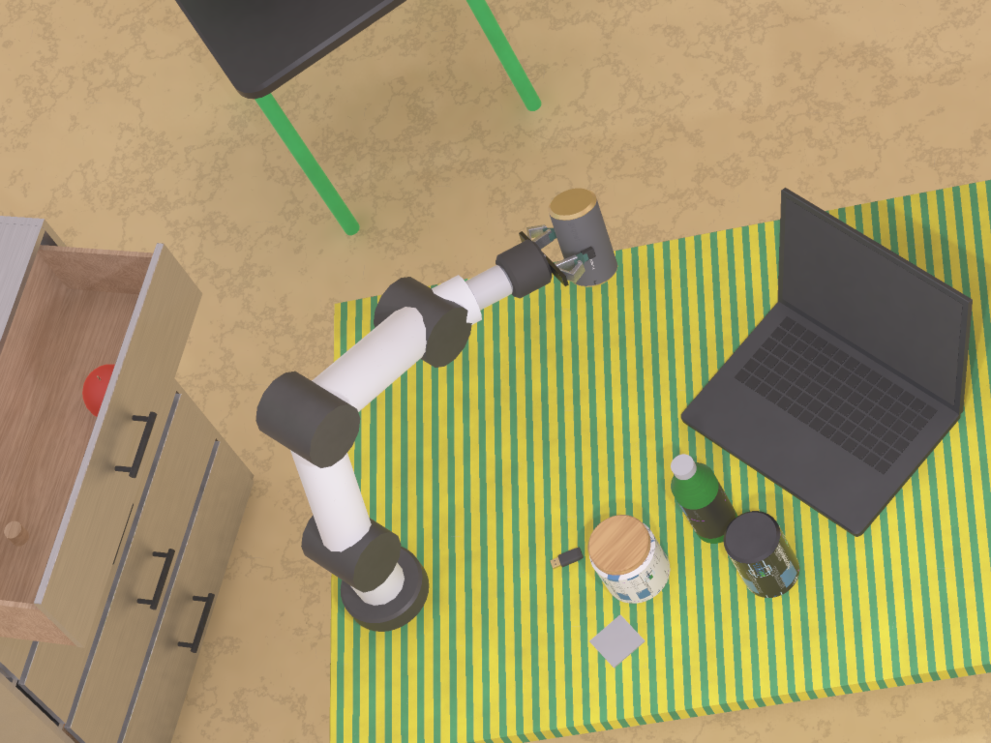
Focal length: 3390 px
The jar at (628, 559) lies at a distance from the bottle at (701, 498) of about 0.12 m.
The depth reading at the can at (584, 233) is 4.45 m.
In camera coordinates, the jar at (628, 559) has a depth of 4.32 m.
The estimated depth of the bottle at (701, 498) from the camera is 4.31 m.
